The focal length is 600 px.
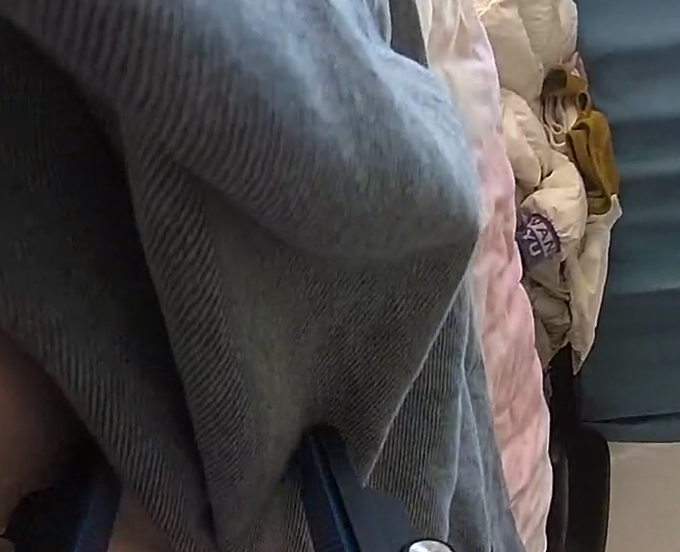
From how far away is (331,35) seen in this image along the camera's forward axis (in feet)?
0.278

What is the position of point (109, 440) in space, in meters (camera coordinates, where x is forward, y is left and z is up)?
(0.088, 0.037, -0.027)

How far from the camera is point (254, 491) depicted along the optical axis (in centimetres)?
10.1

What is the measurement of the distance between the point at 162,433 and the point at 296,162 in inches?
1.96

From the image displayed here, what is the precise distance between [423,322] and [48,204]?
6.8 centimetres

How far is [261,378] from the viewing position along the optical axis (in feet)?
0.307

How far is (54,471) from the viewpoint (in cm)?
8.6

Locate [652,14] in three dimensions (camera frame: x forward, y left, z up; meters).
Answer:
(1.163, -0.770, 0.600)

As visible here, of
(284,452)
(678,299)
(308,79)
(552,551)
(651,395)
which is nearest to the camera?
(308,79)

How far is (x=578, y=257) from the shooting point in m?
1.127

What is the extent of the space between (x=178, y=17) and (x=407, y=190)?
1.71 inches

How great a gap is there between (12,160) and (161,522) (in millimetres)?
69

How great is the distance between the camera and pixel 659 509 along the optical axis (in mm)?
1647

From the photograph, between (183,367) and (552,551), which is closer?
(183,367)

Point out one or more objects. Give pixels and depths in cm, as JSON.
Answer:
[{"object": "jeans", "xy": [112, 38], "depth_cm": 6.3}]

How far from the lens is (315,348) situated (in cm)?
10.2

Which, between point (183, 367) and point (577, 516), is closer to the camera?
point (183, 367)

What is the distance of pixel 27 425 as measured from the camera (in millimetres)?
80
